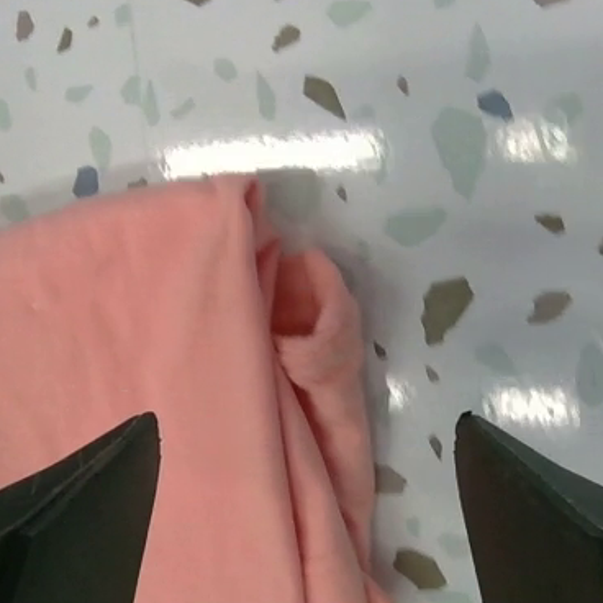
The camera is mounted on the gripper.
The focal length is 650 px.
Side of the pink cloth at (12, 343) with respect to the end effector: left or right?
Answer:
left
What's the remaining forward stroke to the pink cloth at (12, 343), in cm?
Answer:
roughly 7.0cm
